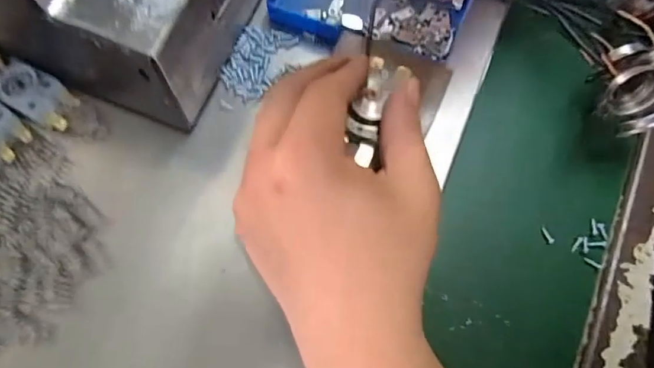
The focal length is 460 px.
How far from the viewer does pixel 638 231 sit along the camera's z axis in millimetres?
287

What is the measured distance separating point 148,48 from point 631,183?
0.277m

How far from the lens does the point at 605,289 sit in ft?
0.904

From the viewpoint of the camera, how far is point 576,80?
0.309 metres

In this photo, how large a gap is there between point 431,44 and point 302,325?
180mm

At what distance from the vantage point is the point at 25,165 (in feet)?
0.841

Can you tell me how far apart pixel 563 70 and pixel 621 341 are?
0.539 ft

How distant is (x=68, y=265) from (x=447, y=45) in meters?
0.247

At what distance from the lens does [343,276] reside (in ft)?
0.640

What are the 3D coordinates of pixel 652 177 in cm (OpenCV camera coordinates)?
(19.1, -0.3, 29.8)

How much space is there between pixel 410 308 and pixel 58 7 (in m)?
0.202

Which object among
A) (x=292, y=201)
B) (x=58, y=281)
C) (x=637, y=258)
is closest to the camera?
(x=292, y=201)

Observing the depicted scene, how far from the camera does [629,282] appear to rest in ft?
0.909

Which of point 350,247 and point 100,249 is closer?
point 350,247

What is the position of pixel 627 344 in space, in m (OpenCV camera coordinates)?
(0.162, 0.089, 0.267)

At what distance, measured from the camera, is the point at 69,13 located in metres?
0.195

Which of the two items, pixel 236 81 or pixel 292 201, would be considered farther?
pixel 236 81

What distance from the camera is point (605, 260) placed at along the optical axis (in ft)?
0.922

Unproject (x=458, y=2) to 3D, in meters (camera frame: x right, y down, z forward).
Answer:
(0.078, -0.110, 0.298)

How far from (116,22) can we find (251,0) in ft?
0.378

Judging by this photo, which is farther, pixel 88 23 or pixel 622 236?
pixel 622 236

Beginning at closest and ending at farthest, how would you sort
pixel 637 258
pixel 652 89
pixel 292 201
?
pixel 292 201 < pixel 652 89 < pixel 637 258

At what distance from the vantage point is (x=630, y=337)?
269 millimetres
